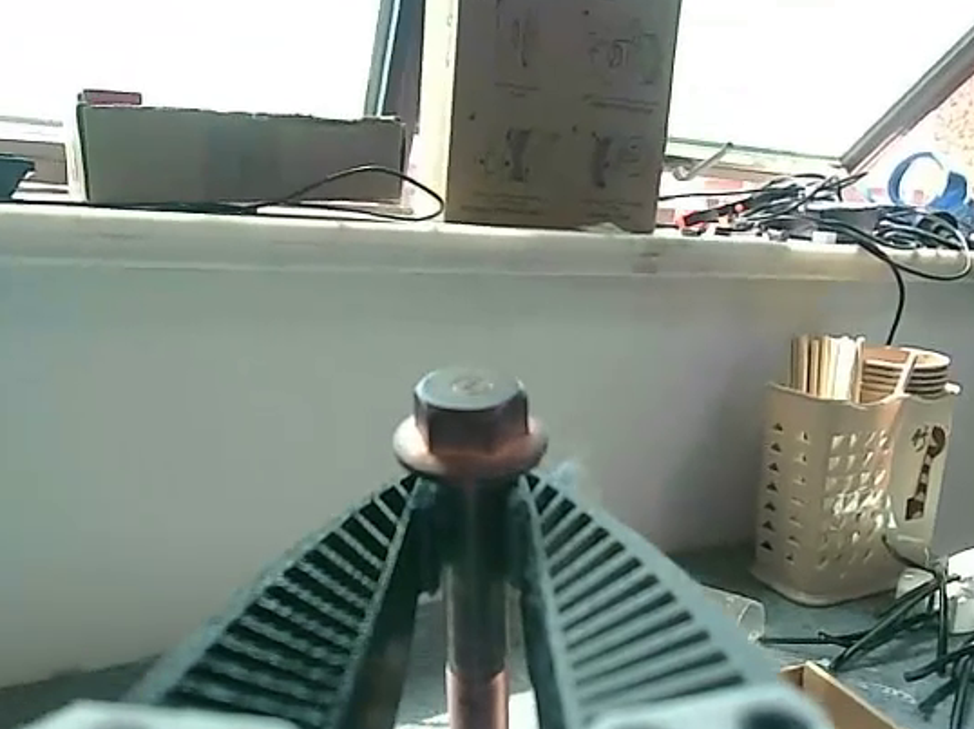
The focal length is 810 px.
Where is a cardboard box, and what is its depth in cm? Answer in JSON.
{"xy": [549, 56], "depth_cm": 56.9}
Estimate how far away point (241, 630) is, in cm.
9.3
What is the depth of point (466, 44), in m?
0.541
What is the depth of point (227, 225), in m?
0.430
